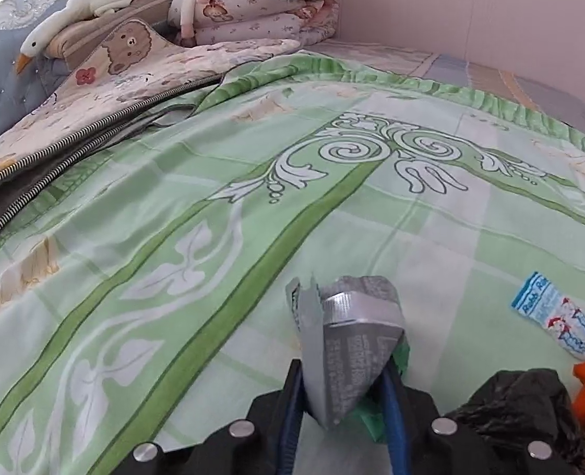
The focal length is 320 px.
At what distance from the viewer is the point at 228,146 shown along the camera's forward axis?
33.4 centimetres

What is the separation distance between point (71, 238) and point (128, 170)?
0.111 m

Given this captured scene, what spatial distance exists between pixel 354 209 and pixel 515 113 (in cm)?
49.4

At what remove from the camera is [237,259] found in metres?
0.193

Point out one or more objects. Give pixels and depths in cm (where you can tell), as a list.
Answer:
- black plastic bag (528, 409): 6.2 cm
- goose plush (90, 2)
- folded quilt (95, 106)

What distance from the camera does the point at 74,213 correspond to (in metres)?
0.257

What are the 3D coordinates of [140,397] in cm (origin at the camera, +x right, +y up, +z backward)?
(-7.5, -7.1, -12.6)

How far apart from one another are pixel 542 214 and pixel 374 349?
234 mm

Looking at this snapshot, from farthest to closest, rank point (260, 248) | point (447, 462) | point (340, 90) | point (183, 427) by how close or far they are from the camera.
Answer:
point (340, 90), point (260, 248), point (183, 427), point (447, 462)

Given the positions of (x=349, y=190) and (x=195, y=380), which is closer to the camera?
(x=195, y=380)

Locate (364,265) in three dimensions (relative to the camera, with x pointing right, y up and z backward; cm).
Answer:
(4.1, -1.6, -18.1)

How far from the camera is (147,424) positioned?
4.55 inches

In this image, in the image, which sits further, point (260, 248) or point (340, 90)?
point (340, 90)

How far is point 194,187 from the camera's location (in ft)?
0.883

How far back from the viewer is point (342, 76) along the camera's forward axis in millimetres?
609

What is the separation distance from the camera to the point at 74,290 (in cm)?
18.1

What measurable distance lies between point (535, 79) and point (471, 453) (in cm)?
152.2

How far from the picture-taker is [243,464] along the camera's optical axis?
2.51 inches
